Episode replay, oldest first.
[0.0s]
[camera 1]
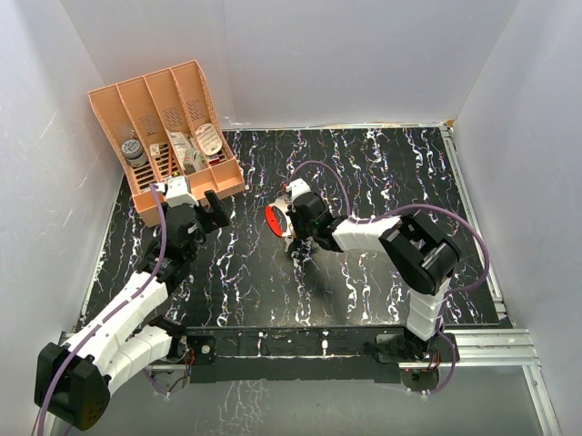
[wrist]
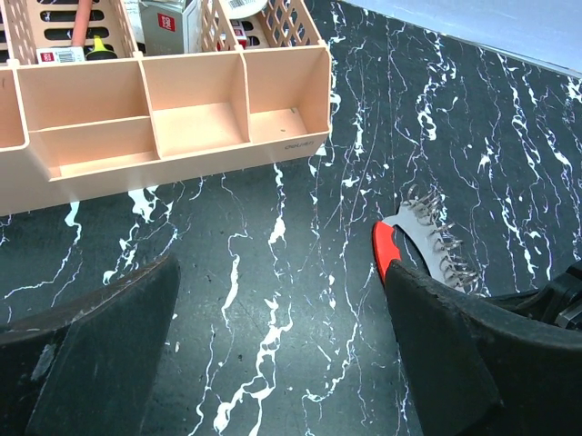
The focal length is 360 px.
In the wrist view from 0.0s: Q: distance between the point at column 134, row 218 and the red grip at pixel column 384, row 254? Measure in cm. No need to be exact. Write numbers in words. twenty-four centimetres
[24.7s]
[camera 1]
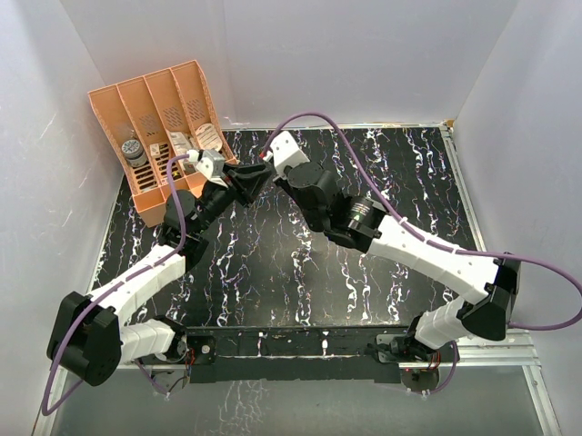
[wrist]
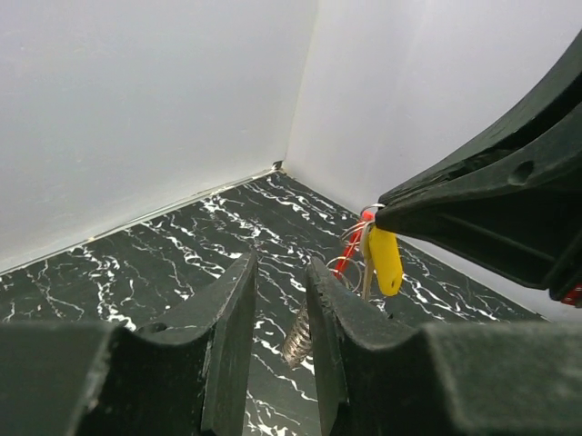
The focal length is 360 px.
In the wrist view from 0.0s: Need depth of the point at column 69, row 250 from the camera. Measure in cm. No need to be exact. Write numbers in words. twenty-eight centimetres
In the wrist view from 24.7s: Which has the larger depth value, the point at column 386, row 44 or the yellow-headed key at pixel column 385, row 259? the point at column 386, row 44
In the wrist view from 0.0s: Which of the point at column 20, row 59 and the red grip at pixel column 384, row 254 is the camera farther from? the red grip at pixel column 384, row 254
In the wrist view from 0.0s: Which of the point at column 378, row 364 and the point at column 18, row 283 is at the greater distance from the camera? the point at column 378, row 364
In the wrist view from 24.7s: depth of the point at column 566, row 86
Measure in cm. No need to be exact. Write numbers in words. eleven centimetres
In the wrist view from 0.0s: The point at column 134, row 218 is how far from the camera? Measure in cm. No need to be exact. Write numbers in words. thirty-one centimetres
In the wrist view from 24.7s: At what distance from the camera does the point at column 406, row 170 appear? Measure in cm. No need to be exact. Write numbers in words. seventy-seven centimetres
